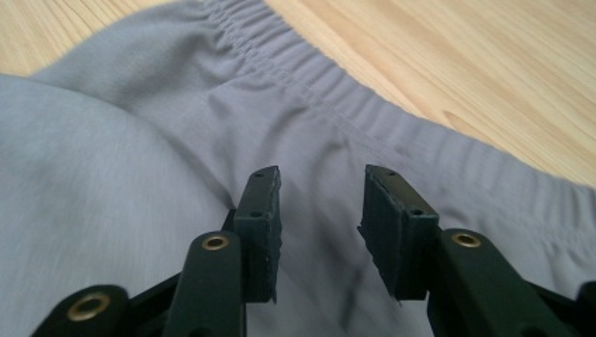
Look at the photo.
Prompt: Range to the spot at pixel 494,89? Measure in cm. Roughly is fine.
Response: 17

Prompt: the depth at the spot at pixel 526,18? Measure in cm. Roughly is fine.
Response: 19

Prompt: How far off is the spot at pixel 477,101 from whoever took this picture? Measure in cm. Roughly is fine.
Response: 16

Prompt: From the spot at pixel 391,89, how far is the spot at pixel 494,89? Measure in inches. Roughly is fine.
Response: 2

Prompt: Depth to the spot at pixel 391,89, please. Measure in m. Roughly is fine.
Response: 0.16

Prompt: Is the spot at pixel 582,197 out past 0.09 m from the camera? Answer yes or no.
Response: Yes

